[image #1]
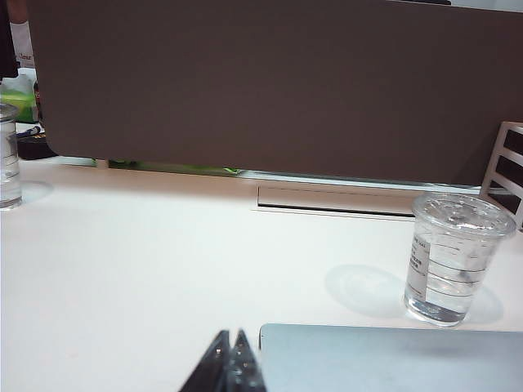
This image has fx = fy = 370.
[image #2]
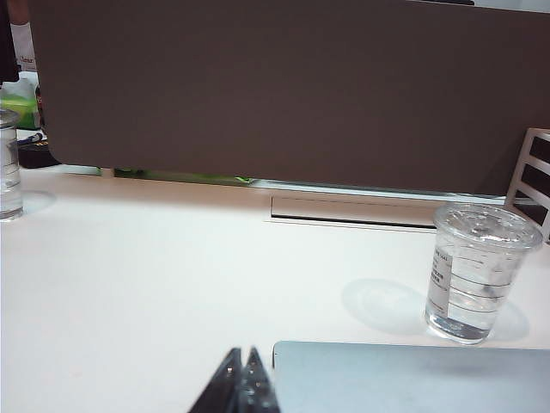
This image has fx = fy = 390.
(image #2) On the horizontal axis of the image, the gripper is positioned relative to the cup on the left.
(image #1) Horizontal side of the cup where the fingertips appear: left
